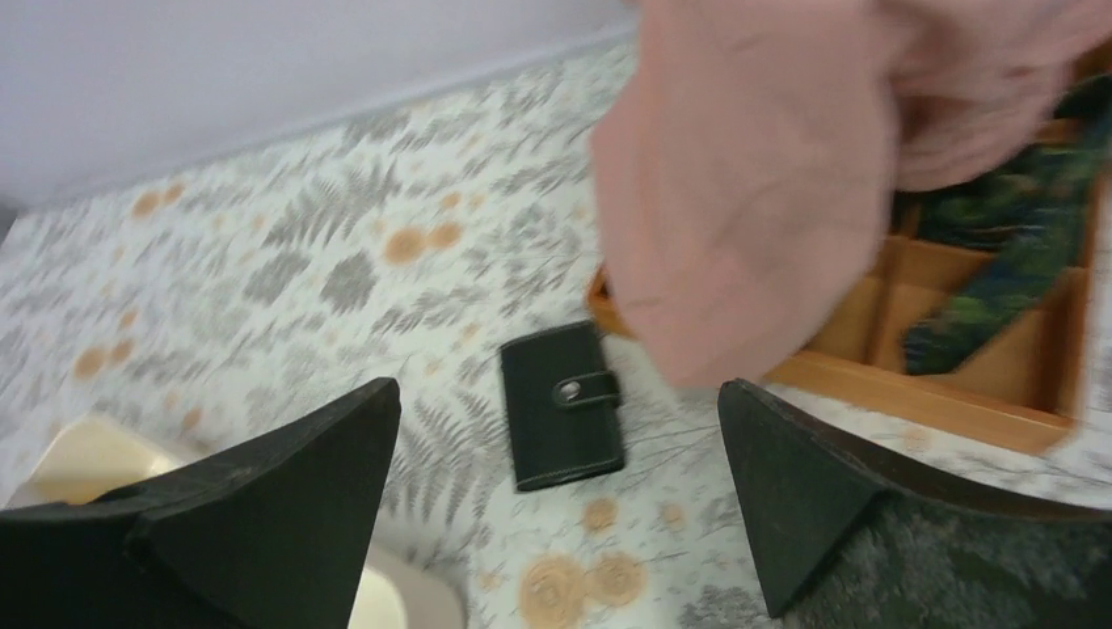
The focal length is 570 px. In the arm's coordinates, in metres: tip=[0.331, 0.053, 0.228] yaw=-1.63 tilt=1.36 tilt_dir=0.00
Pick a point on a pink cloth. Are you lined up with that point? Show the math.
Pink cloth: at (800, 105)
Spot straight below the gripper: (674, 514)
Error right in the image ≈ 0.084 m
Error up in the image ≈ 0.121 m
Image right, in the arm's axes = (cos(yaw), sin(yaw)) = (cos(-1.63), sin(-1.63)) = (-0.059, -0.998)
Image up, in the arm's axes = (-sin(yaw), cos(yaw)) = (0.998, -0.059)
Move = error right × image right + error up × image up = 0.084 × (-0.059, -0.998) + 0.121 × (0.998, -0.059) = (0.116, -0.091) m
Target = tip + move = (0.331, 0.053) + (0.116, -0.091) = (0.447, -0.038) m
Length of the move = √(0.116² + (-0.091)²) = 0.147 m
Lined up (within 0.02 m)? 0.147 ≥ 0.02, so no
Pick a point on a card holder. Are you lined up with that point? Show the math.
Card holder: at (557, 379)
Spot straight below the gripper: (674, 514)
Error right in the image ≈ -0.067 m
Error up in the image ≈ 0.088 m
Image right, in the arm's axes = (cos(yaw), sin(yaw)) = (cos(-1.63), sin(-1.63)) = (-0.059, -0.998)
Image up, in the arm's axes = (-sin(yaw), cos(yaw)) = (0.998, -0.059)
Move = error right × image right + error up × image up = -0.067 × (-0.059, -0.998) + 0.088 × (0.998, -0.059) = (0.092, 0.062) m
Target = tip + move = (0.331, 0.053) + (0.092, 0.062) = (0.423, 0.115) m
Length of the move = √(0.092² + 0.062²) = 0.111 m
Lined up (within 0.02 m)? 0.111 ≥ 0.02, so no
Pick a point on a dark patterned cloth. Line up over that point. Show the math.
Dark patterned cloth: at (1012, 212)
Spot straight below the gripper: (674, 514)
Error right in the image ≈ 0.195 m
Error up in the image ≈ 0.129 m
Image right, in the arm's axes = (cos(yaw), sin(yaw)) = (cos(-1.63), sin(-1.63)) = (-0.059, -0.998)
Image up, in the arm's axes = (-sin(yaw), cos(yaw)) = (0.998, -0.059)
Move = error right × image right + error up × image up = 0.195 × (-0.059, -0.998) + 0.129 × (0.998, -0.059) = (0.117, -0.202) m
Target = tip + move = (0.331, 0.053) + (0.117, -0.202) = (0.448, -0.149) m
Length of the move = √(0.117² + (-0.202)²) = 0.233 m
Lined up before moving (within 0.02 m)? 0.233 ≥ 0.02, so no
